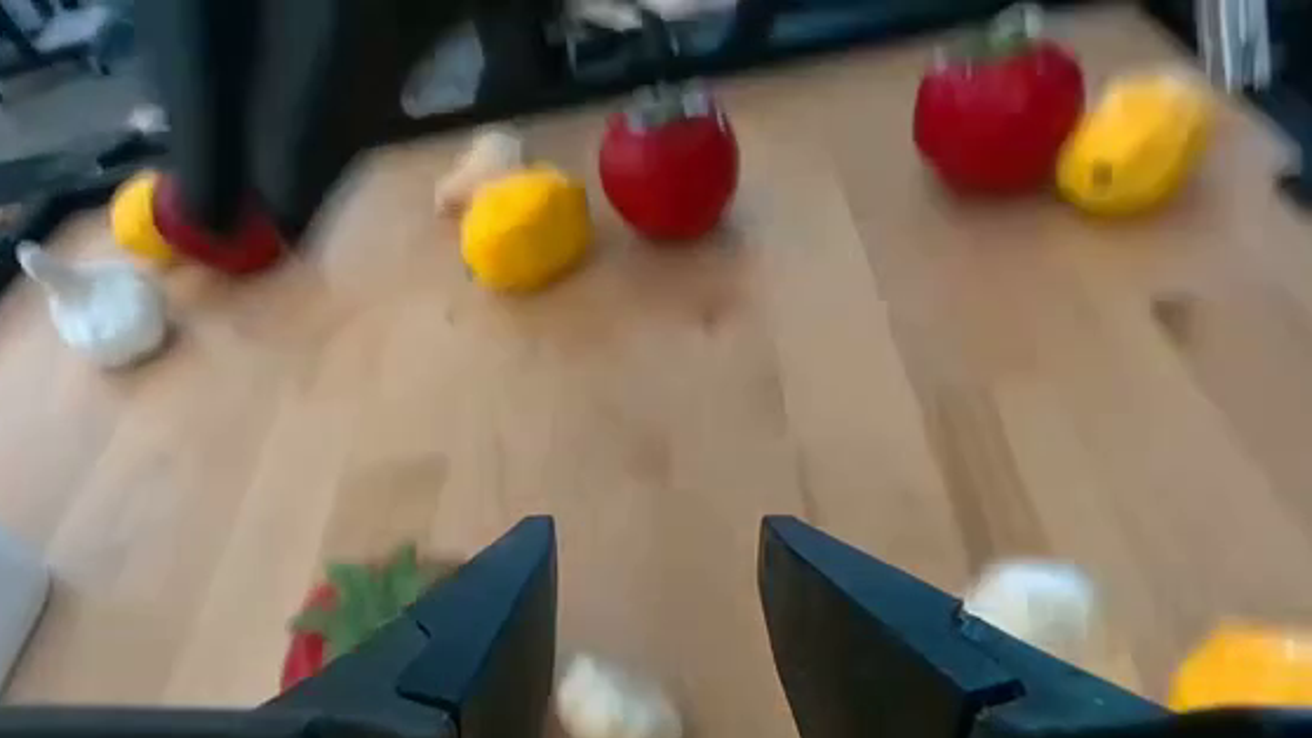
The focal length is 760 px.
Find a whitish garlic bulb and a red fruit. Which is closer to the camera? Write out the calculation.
Whitish garlic bulb: at (619, 715), depth ≈ 20.3 cm
Red fruit: at (671, 142), depth ≈ 34.5 cm
Compare the depths: 20.3 < 34.5
Closer: whitish garlic bulb
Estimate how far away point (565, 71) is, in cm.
49.8
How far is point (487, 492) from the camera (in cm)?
30.5
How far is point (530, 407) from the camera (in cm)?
33.0
